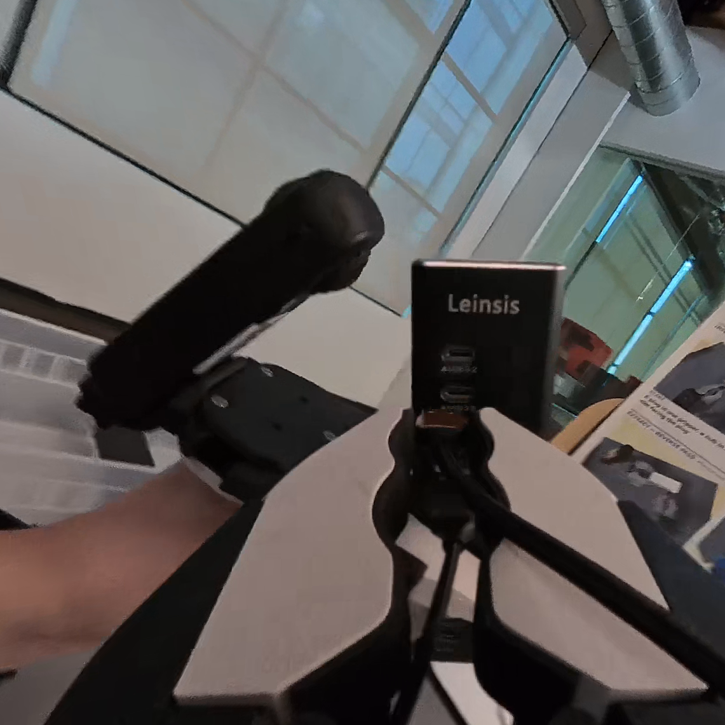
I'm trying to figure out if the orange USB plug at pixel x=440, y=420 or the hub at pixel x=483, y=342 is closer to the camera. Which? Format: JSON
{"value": "orange USB plug"}
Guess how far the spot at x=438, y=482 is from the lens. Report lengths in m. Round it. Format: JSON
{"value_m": 0.16}
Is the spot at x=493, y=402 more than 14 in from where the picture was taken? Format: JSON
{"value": false}
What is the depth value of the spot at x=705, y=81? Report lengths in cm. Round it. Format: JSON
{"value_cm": 298}
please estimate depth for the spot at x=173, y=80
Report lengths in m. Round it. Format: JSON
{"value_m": 2.69}
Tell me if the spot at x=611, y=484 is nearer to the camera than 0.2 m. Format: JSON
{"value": false}
